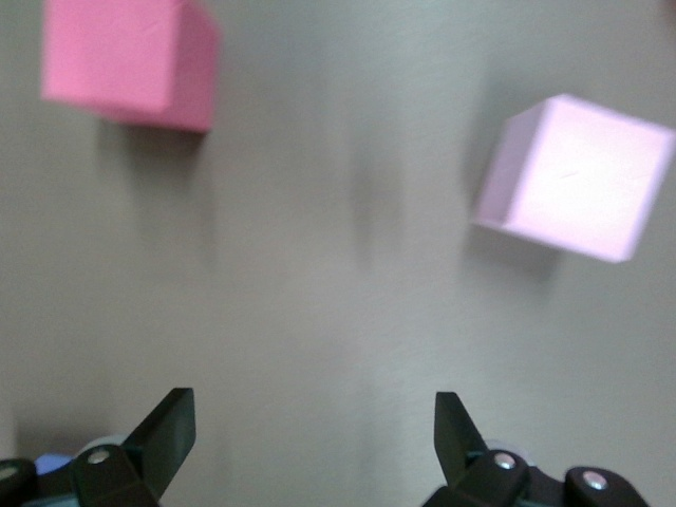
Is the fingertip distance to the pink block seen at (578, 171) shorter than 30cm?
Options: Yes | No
Yes
